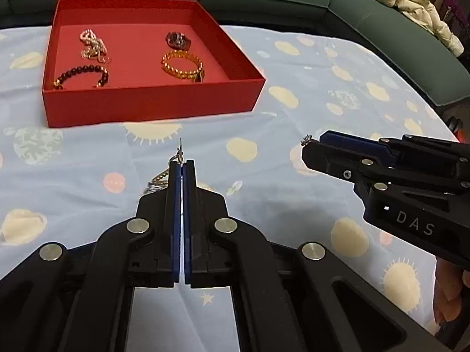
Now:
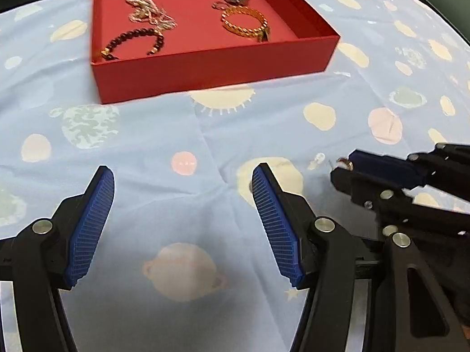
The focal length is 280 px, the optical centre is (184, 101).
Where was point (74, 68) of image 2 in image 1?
[28, 94]
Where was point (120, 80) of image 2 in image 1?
[67, 108]
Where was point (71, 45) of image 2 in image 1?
[28, 73]
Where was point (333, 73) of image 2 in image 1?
[260, 112]
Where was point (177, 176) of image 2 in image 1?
[107, 193]
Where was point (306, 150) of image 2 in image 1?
[225, 178]
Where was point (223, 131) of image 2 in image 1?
[151, 158]
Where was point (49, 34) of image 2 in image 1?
[10, 62]
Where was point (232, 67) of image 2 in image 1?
[163, 104]
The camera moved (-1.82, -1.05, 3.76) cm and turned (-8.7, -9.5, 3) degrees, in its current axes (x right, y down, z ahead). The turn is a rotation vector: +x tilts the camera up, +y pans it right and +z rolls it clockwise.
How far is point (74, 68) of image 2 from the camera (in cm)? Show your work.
Match in image 1: (28, 94)
Lens distortion: too large to triangulate
Depth by eye: about 27.2 cm
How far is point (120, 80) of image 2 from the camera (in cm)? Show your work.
Match in image 1: (67, 108)
Lens distortion: too large to triangulate
Depth by eye: about 22.6 cm
